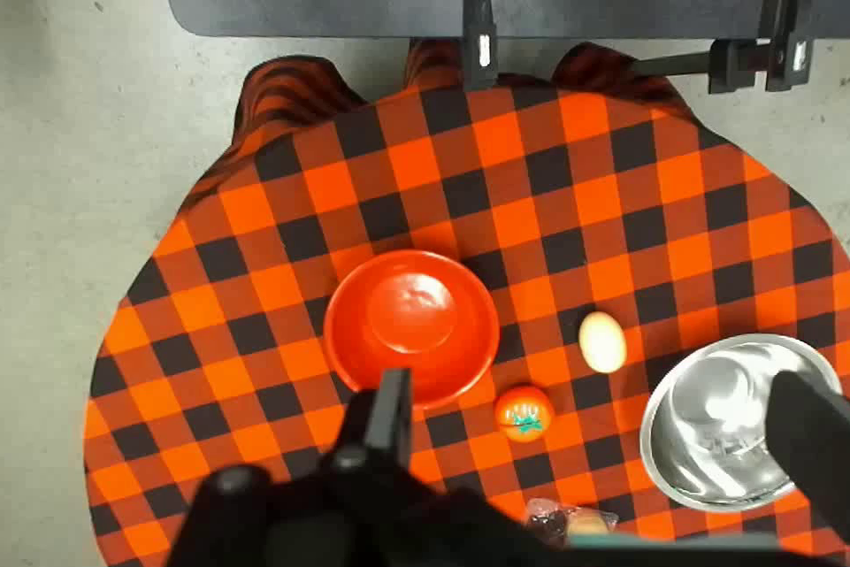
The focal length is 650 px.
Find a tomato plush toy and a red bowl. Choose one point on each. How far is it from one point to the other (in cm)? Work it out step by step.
Tomato plush toy: pixel (524, 413), depth ≈ 66.5 cm
Red bowl: pixel (410, 324), depth ≈ 66.0 cm
Difference in the image plane ≈ 14.8 cm
Depth difference = 66.5 - 66.0 = 0.5 cm
Total distance = sqrt(difference in the image plane^2 + depth difference^2) = sqrt(14.8^2 + 0.5^2) = 14.8 cm
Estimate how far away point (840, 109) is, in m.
1.304
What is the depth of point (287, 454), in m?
0.716
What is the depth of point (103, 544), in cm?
75.1
